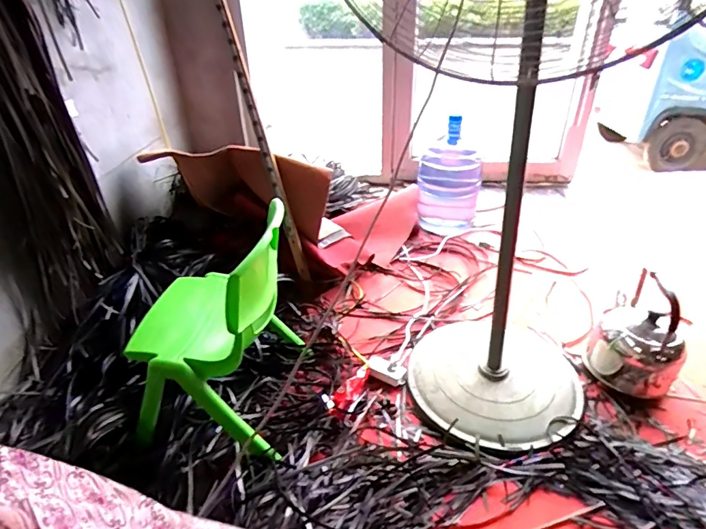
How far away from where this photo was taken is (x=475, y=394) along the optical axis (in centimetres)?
112.8

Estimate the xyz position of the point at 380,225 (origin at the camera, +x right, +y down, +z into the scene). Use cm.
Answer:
(11.8, -16.9, 196.8)

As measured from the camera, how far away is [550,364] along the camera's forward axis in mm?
1241

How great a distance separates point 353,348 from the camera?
1.357 metres

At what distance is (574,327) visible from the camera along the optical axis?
4.636 ft

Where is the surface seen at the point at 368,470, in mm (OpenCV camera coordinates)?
(35, 458, 1013)

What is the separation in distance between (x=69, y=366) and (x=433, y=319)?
1059 millimetres

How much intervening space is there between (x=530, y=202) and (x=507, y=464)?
1436 millimetres

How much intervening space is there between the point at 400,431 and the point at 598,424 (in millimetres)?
477

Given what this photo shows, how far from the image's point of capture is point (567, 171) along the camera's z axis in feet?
7.537

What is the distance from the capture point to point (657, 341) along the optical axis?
1.095m

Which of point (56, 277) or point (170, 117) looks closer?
point (56, 277)

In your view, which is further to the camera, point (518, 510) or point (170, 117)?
point (170, 117)

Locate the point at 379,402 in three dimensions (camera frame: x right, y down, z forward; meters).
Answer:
(0.069, 0.358, 1.183)

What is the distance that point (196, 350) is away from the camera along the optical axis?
3.279ft

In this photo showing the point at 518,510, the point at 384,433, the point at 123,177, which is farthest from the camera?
the point at 123,177

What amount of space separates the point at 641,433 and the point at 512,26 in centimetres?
96.2

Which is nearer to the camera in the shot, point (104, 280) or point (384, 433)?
point (384, 433)

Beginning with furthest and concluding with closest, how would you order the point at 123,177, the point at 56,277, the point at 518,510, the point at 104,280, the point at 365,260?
1. the point at 123,177
2. the point at 365,260
3. the point at 104,280
4. the point at 56,277
5. the point at 518,510

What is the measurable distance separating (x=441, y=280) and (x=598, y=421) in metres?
0.682

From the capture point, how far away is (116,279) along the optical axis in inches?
56.60

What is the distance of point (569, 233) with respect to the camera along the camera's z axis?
1934 mm

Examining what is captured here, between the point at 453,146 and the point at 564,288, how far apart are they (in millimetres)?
698
